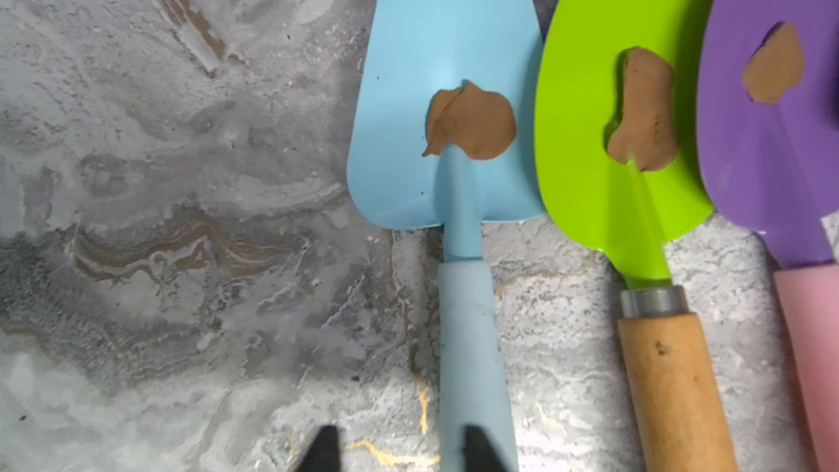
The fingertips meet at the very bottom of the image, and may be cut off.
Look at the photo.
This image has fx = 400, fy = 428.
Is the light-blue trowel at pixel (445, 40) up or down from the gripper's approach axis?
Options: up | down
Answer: up
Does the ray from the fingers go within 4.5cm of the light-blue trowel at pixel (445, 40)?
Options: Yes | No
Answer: No
